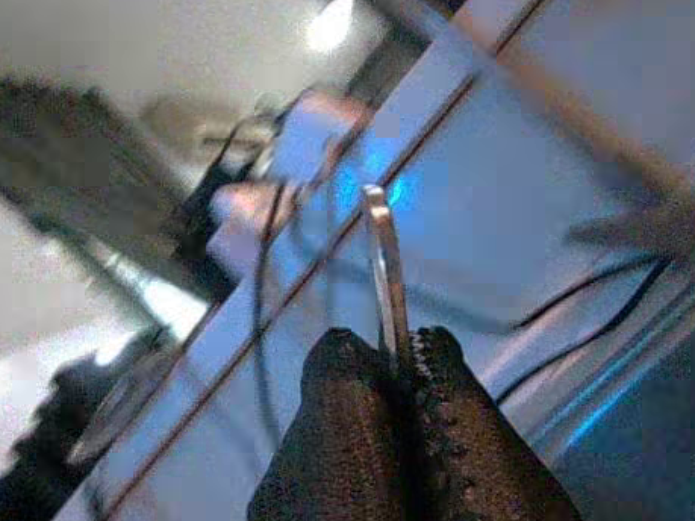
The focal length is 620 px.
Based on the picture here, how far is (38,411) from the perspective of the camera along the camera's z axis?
0.670m

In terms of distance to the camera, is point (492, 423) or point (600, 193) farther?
point (600, 193)

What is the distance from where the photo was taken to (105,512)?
608 mm

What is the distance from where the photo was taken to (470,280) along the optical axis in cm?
47.5

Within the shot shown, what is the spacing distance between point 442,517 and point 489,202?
1.359ft

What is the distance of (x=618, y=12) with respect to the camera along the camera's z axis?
1.364ft

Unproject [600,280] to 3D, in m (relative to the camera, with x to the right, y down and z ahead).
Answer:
(0.184, 0.015, 0.436)

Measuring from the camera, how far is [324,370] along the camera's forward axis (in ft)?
0.273

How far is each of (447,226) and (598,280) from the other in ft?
0.388

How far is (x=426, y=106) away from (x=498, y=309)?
0.548ft

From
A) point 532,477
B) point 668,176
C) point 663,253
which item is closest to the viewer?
point 532,477

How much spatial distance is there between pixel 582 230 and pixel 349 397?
0.329 m

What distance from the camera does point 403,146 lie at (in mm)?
452

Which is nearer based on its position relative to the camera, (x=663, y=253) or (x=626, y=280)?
(x=663, y=253)

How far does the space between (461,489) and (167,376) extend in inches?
20.49

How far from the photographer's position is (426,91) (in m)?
0.438

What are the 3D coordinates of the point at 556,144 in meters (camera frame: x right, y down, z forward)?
(0.152, -0.084, 0.435)

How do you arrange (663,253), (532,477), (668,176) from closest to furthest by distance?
(532,477)
(663,253)
(668,176)

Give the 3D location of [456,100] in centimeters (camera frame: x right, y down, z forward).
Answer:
(8.2, -12.1, 45.2)

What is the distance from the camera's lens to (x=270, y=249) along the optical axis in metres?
0.500

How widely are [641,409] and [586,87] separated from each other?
22.6cm

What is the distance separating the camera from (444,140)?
46.2 centimetres

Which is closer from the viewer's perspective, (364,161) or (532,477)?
(532,477)
